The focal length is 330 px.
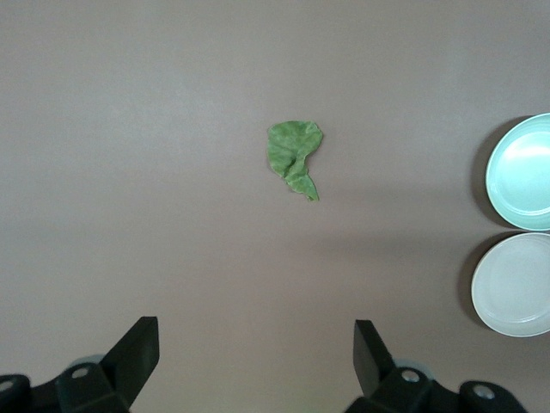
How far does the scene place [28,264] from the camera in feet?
2.071

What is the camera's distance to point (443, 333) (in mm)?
637

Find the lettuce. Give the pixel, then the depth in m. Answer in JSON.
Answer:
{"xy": [295, 157], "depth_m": 0.578}

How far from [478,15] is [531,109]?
183 mm

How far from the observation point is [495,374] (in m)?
0.649

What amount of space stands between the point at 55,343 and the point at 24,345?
0.206ft

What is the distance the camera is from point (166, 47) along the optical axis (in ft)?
1.833

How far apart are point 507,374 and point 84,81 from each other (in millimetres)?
958

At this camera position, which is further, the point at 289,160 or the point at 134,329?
the point at 289,160

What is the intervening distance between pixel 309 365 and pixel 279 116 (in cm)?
47.8

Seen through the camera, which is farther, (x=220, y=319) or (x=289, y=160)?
(x=220, y=319)

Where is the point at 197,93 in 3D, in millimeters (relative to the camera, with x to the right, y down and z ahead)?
(-138, -201, 570)

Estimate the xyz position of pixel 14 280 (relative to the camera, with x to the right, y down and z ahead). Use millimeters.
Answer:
(-509, 136, 638)

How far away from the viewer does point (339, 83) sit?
1.847ft

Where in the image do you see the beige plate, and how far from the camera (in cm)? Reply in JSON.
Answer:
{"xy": [516, 284], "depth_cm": 60.7}

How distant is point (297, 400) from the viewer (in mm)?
669

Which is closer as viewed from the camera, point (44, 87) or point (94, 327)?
point (44, 87)

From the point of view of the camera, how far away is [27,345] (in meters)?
0.661

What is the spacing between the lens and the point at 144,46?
1.833ft
